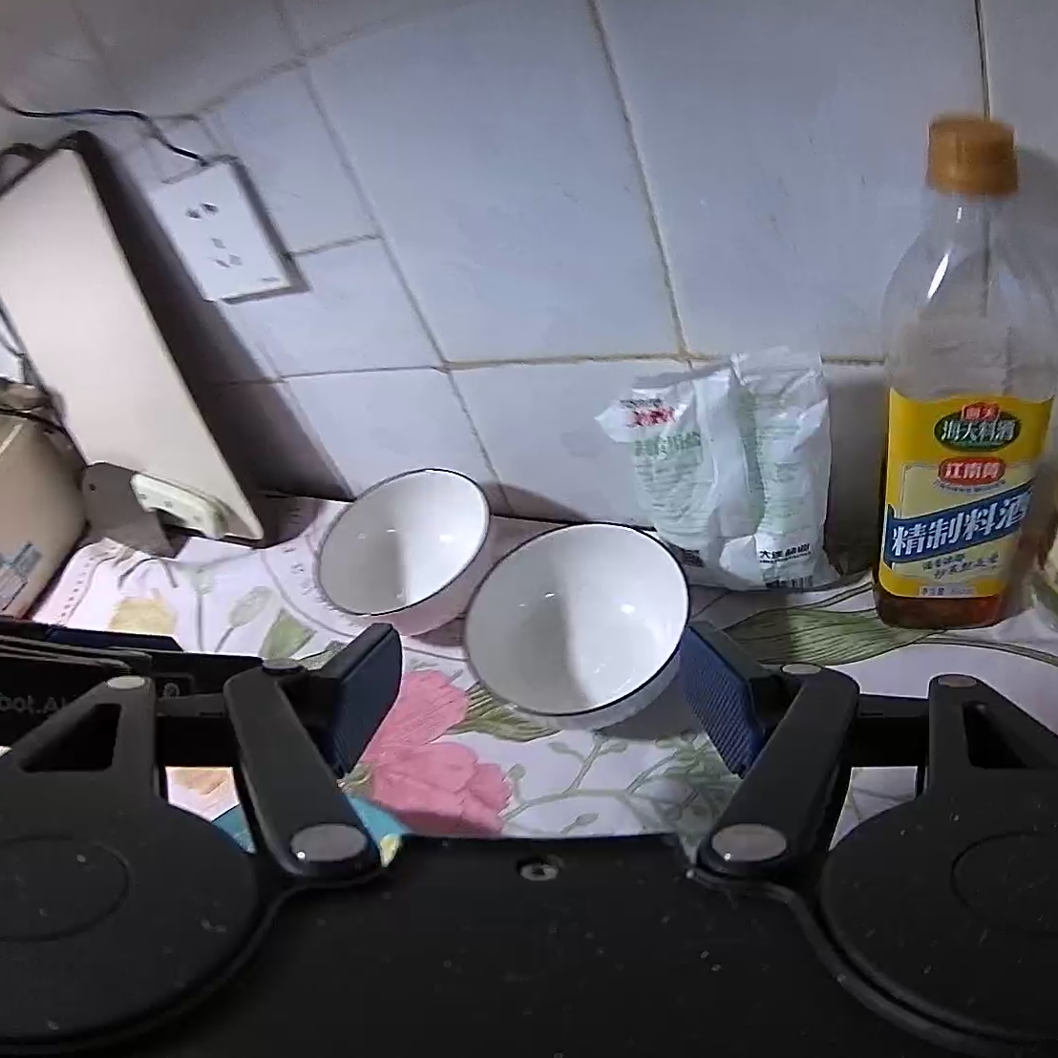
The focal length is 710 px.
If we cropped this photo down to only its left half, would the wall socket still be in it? yes
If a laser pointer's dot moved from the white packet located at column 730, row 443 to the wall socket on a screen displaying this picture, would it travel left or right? left
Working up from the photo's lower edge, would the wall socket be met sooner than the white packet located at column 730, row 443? no
